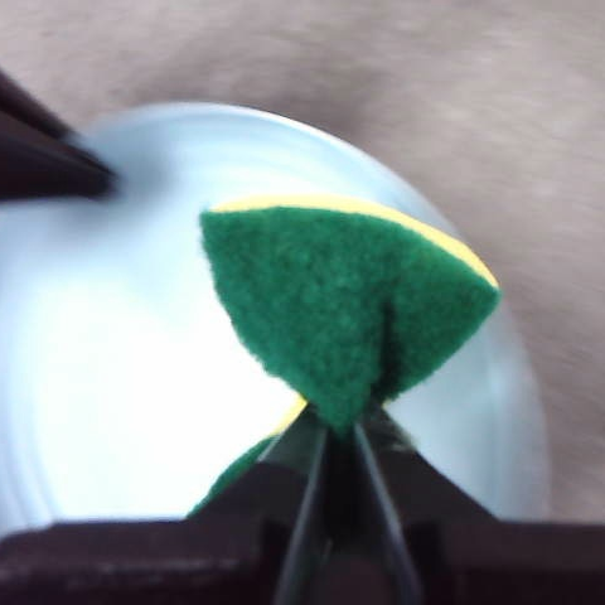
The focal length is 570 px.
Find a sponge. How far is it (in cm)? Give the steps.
Location: (348, 295)
Endpoints: (250, 210), (430, 373)
Size in the image = sqrt((430 - 250)^2 + (373 - 210)^2) = 243 px
Actual size ≈ 5.8 cm
Distance from the camera = focal length * actual size / size in the image = 570 * 5.8 / 243 = 13.6 cm
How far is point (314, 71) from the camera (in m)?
0.332
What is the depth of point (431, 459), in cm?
25.6
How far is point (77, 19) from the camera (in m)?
0.376
